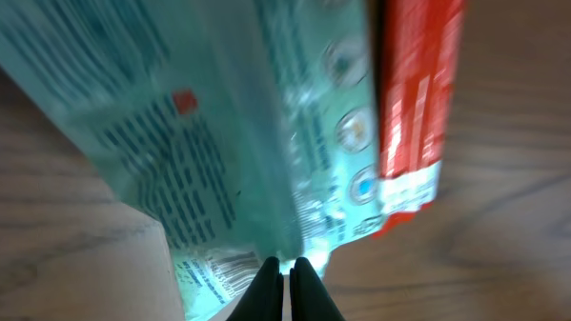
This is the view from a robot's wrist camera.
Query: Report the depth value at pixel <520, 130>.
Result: Approximately 146 millimetres.
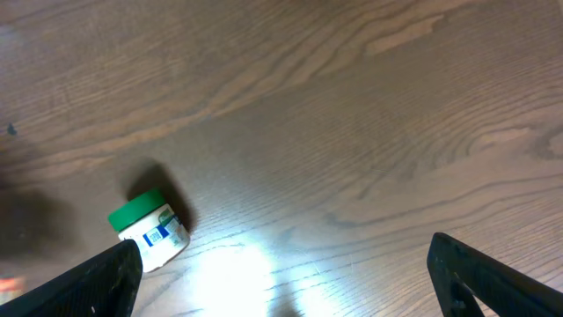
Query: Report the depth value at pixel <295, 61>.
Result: Approximately 385 millimetres.
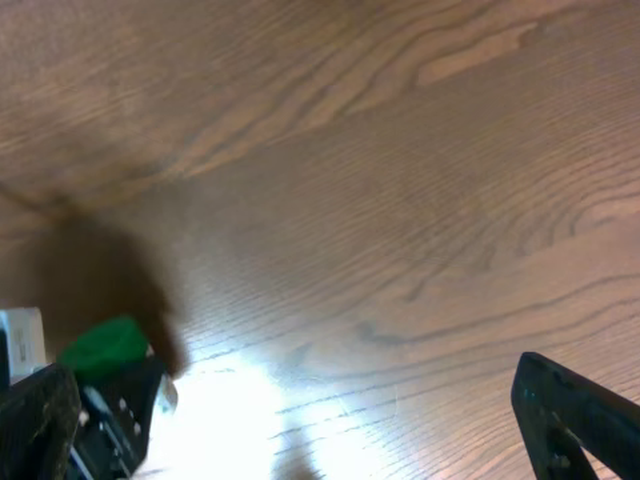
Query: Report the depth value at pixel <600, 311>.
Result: Approximately 431 millimetres.
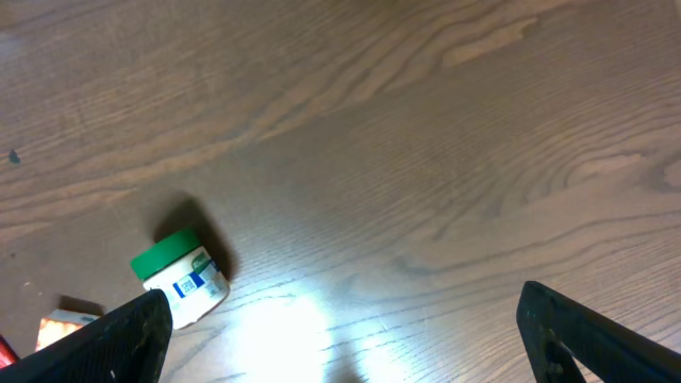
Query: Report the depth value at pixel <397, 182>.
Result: Approximately 394 millimetres.
